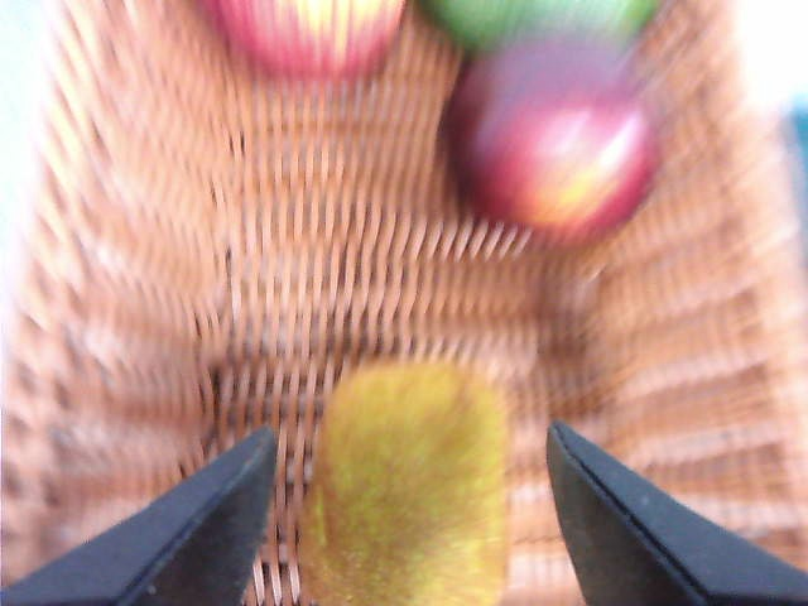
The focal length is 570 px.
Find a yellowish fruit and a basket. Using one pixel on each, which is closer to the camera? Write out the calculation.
Yellowish fruit: pixel (407, 485), depth ≈ 13.9 cm
Basket: pixel (153, 317), depth ≈ 16.2 cm
Comparison: 13.9 < 16.2
Answer: yellowish fruit
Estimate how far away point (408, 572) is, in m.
0.135
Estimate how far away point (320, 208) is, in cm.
20.9
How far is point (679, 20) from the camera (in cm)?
19.1
